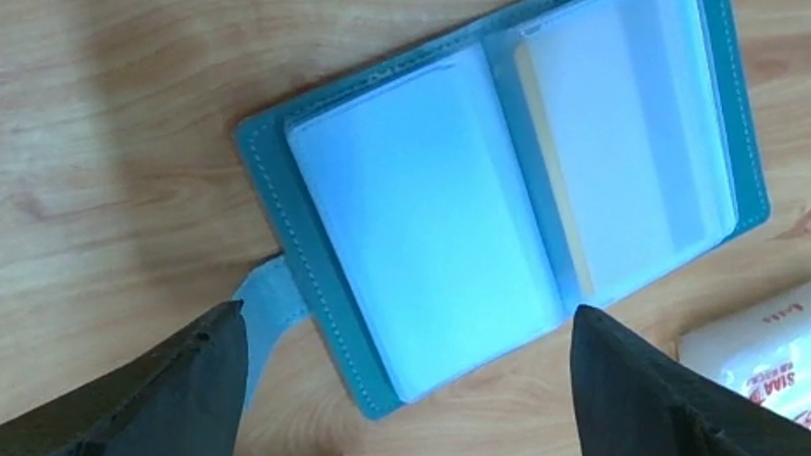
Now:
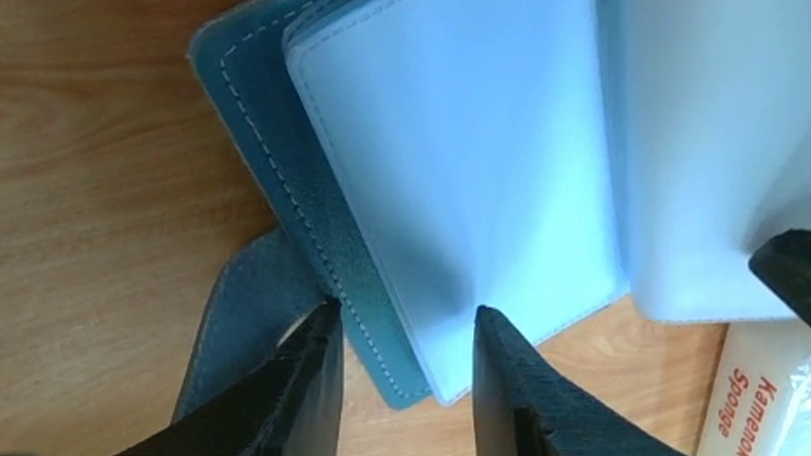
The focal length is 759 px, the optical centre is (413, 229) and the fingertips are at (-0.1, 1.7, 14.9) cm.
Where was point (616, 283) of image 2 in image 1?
[559, 308]
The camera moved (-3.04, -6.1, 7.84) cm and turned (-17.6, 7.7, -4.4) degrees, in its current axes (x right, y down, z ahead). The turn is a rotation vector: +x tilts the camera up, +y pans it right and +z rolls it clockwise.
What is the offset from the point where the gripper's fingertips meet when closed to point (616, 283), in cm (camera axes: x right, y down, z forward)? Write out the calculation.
Same point in image 1: (559, 308)
Lens distortion: small
With the camera's turn undone = (559, 308) rotated by (17.6, -7.7, 4.4) degrees = (458, 80)
Disparity in y = 80 − 283 = -203 px
Pixels from centre = 80 − 229 = -149 px
Depth = (focal length × move down − pixels from centre × move ahead) / disparity = (759 × (-6.1) − (-149) × 7.84) / (-203) = (-4629.9 − (-1168.16)) / (-203) = -3461.74 / (-203) = 17.1 cm
Right of the camera = (x − centre x) × depth / focal length = (616 − 413) × 17.1 / 759 = 4.6 cm
Down from the camera = (y − centre y) × depth / focal length = (283 − 229) × 17.1 / 759 = 1.2 cm
From the fingertips = (right, down, depth) − fingertips = (4.6, 1.2, 17.1) − (-0.1, 1.7, 14.9) = (4.7, -0.5, 2.2) cm
Between the fingers? no
